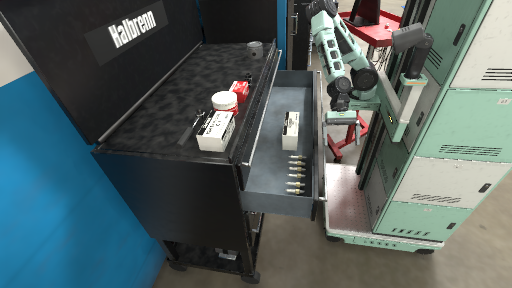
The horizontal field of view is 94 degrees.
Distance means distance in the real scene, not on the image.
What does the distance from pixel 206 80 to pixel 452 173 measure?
1145 mm

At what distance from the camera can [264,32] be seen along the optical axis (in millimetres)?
1553

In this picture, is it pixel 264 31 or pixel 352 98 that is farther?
pixel 264 31

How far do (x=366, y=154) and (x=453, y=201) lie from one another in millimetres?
554

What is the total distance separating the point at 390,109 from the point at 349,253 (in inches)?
36.71

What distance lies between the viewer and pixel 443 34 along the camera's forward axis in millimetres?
782

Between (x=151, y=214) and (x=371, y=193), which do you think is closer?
(x=151, y=214)

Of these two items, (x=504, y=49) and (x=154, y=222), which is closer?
(x=504, y=49)

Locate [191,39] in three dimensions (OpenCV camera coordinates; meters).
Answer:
(-0.376, -0.609, 1.389)

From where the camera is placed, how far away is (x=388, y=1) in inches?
248.25

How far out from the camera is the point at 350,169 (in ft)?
5.80

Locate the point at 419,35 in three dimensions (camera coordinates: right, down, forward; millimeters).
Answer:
(489, -324, 712)

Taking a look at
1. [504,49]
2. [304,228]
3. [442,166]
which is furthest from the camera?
[304,228]

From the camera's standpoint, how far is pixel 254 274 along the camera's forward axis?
4.224 feet

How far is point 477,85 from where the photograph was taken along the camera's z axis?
741 millimetres

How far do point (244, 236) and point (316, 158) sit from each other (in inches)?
17.21

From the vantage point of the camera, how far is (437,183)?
1030 millimetres

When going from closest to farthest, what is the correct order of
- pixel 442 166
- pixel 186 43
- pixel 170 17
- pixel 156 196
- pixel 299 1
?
pixel 156 196
pixel 442 166
pixel 170 17
pixel 186 43
pixel 299 1

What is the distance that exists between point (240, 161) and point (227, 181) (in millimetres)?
80

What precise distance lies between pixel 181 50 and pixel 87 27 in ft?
1.93

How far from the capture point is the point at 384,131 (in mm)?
1268

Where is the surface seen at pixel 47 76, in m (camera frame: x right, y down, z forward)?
(-0.546, -0.177, 0.624)

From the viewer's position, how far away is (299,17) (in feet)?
6.64
